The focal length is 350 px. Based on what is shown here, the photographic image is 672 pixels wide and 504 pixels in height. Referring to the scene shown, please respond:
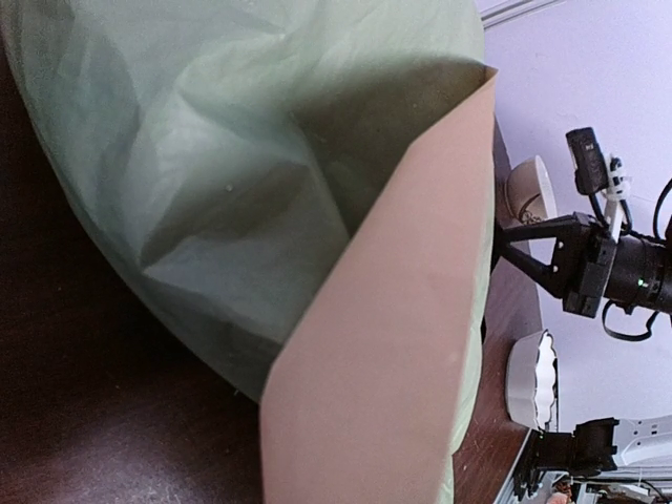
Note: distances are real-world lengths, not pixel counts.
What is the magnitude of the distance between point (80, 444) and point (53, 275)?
0.064 meters

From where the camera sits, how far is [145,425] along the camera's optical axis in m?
0.116

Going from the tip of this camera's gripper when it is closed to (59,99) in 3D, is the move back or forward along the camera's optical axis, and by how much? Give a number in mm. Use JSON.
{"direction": "back", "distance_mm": 34}

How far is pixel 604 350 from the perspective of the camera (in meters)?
0.575

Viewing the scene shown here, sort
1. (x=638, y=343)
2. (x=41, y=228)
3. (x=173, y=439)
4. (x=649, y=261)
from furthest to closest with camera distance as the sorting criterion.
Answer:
(x=638, y=343), (x=649, y=261), (x=173, y=439), (x=41, y=228)

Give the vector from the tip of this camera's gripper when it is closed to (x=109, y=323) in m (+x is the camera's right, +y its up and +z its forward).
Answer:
(-0.091, 0.030, 0.021)

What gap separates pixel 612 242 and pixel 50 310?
1.050ft

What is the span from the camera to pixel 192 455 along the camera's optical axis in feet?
0.416

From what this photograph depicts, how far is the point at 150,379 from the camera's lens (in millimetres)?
122

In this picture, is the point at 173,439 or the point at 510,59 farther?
the point at 510,59

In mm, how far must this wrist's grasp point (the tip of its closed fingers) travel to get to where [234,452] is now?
78

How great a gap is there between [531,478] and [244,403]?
0.527 metres

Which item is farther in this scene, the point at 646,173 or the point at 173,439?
the point at 646,173

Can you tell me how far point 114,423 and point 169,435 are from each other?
2.4 cm

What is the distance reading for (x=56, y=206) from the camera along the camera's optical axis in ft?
0.336

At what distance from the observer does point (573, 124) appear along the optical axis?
550 millimetres

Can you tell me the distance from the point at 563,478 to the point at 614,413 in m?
0.196

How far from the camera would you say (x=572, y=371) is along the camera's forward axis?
628mm

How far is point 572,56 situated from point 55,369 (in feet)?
2.692

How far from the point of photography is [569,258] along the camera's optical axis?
240 millimetres

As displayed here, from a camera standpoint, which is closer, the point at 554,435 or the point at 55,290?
the point at 55,290

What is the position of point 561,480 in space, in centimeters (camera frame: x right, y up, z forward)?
(50.4, -50.6, 60.7)

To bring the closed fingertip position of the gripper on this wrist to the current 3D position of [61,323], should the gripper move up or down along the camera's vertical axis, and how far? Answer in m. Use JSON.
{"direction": "up", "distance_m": 0.031}

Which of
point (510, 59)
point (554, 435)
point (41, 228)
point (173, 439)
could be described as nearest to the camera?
point (41, 228)

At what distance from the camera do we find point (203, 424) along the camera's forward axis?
0.134 meters

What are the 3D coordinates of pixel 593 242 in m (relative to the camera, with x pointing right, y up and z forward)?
(0.185, 0.015, 0.218)

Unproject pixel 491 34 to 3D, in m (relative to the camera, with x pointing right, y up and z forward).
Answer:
(0.314, 0.488, 0.600)
